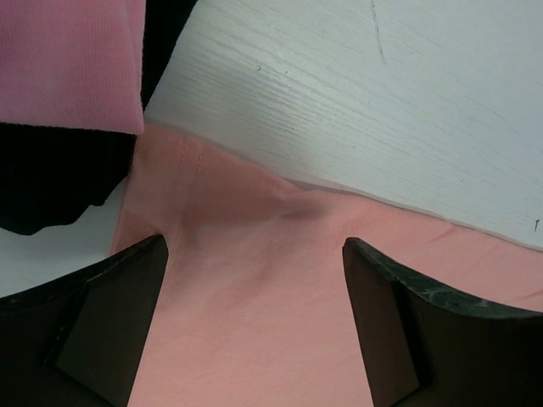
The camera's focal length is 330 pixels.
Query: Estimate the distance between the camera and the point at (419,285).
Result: 3.5 in.
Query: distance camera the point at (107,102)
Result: 3.2 in.
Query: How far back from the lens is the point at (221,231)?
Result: 6.3 in.
